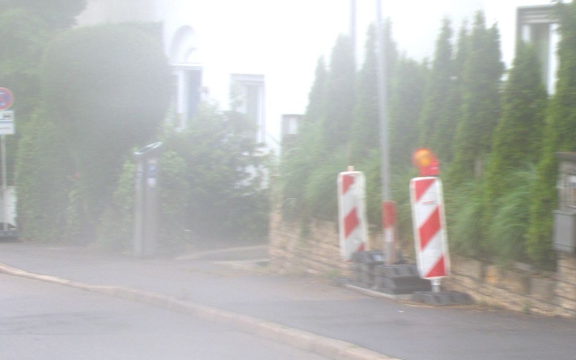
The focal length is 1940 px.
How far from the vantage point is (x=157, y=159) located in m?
32.9

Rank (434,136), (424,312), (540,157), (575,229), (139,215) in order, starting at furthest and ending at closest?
(139,215) > (434,136) > (424,312) > (540,157) > (575,229)

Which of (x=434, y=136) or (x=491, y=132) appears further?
(x=434, y=136)

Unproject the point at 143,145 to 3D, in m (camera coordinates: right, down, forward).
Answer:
(-2.41, -0.57, 32.57)

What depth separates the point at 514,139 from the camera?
1993 cm

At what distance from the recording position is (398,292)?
2027cm

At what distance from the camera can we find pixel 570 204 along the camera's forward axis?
57.3 feet

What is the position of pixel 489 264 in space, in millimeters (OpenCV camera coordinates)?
(1994, 829, 19143)

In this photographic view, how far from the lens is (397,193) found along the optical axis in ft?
72.4

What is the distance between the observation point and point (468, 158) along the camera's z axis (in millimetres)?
20825

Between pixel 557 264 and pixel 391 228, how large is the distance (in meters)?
4.66

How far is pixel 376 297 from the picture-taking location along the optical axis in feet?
70.2

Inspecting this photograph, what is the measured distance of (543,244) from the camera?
18.0 meters

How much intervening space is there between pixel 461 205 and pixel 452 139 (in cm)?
101

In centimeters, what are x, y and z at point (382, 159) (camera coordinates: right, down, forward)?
(113, -25, 2315)

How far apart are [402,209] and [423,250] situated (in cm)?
109

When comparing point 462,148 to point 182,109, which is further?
point 182,109

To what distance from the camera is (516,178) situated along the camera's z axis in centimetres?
1870

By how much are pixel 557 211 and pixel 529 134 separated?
121cm

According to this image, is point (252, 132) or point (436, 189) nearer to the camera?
point (436, 189)

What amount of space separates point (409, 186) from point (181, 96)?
1175 centimetres

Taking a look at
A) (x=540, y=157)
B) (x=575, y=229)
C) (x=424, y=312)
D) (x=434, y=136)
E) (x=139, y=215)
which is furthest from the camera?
(x=139, y=215)

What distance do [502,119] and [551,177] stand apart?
1.38 m
